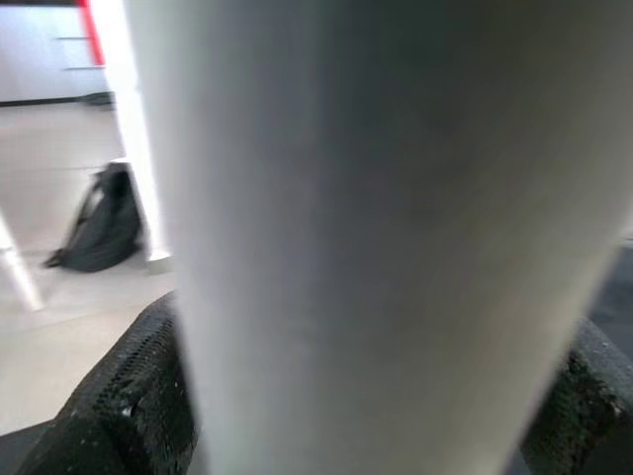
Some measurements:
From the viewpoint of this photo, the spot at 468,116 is forty-one millimetres away.
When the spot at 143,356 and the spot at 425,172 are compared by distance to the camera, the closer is the spot at 425,172.
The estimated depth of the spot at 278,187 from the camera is forty-eight millimetres.
